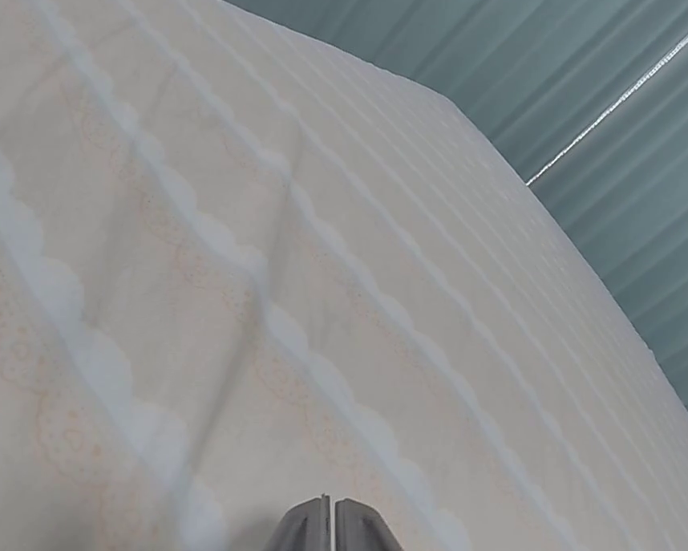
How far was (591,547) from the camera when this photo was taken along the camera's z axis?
213 millimetres

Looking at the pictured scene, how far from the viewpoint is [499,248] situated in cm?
45.6

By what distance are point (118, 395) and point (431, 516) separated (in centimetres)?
12.9

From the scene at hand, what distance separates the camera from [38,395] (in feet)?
0.305

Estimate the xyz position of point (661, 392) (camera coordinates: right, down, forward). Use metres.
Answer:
(0.679, 0.241, 0.738)

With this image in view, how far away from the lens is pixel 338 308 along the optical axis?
0.656 ft

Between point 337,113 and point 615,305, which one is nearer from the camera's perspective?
point 337,113

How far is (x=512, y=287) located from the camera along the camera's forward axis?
1.316 feet

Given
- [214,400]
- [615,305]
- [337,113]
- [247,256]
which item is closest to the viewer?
[214,400]

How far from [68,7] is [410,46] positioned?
56.77 inches

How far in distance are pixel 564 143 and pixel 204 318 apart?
140.4cm

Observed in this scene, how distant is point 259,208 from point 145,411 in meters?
0.123

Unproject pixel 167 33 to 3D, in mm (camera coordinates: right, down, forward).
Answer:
(-132, -184, 275)

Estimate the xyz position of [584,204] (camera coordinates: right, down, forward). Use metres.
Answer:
(0.782, -0.239, 1.243)

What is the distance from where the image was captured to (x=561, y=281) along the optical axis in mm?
602

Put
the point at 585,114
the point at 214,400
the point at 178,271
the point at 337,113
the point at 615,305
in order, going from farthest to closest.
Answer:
the point at 585,114 → the point at 615,305 → the point at 337,113 → the point at 178,271 → the point at 214,400

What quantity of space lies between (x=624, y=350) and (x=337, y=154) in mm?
659

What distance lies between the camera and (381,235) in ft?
0.909

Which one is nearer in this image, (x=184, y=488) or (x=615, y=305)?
(x=184, y=488)

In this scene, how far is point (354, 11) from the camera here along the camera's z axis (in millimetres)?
1502

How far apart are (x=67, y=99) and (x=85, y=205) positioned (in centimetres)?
7.1

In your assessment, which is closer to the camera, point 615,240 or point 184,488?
point 184,488

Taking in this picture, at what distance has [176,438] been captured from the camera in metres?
0.111
